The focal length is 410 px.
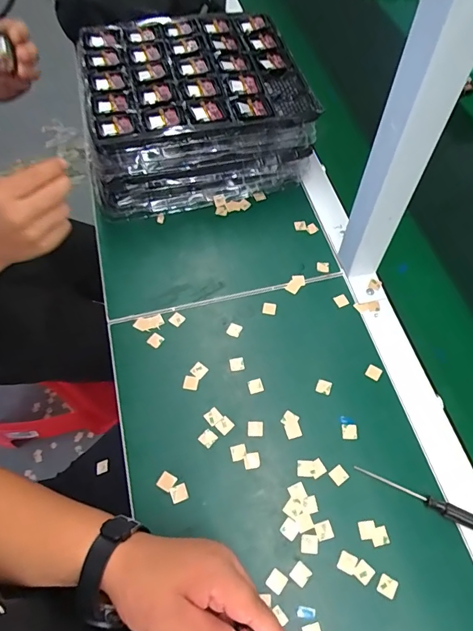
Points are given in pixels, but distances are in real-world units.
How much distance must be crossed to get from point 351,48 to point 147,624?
1.491 metres

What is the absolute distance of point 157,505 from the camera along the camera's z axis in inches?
15.50

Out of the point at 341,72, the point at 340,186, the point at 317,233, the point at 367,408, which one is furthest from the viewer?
the point at 341,72

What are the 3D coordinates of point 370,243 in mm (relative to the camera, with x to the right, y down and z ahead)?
(157, -82, 475)

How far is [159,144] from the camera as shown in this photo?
51.6 cm

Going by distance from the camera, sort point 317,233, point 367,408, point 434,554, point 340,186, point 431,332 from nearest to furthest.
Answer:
1. point 434,554
2. point 367,408
3. point 431,332
4. point 317,233
5. point 340,186

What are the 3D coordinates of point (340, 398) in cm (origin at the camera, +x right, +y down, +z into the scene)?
(11.6, 9.3, 44.5)

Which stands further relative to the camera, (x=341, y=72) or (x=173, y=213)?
(x=341, y=72)

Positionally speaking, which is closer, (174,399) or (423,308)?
(174,399)

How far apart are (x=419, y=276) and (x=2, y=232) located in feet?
1.647

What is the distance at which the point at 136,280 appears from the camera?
53.4cm

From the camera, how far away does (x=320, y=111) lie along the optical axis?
54.1 centimetres

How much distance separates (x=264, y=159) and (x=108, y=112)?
203 millimetres

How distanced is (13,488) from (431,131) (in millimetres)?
481

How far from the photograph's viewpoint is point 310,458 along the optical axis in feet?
1.356

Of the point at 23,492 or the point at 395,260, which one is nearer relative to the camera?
the point at 23,492

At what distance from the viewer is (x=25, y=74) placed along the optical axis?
0.543 meters

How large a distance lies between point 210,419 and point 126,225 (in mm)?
304

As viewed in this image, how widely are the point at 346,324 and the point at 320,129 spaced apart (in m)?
0.335

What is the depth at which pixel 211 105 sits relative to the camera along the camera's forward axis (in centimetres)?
53.9

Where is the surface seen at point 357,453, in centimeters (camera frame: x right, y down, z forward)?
(12.6, 14.4, 41.2)

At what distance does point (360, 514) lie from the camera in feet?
1.252

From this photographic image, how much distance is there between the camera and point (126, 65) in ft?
1.931
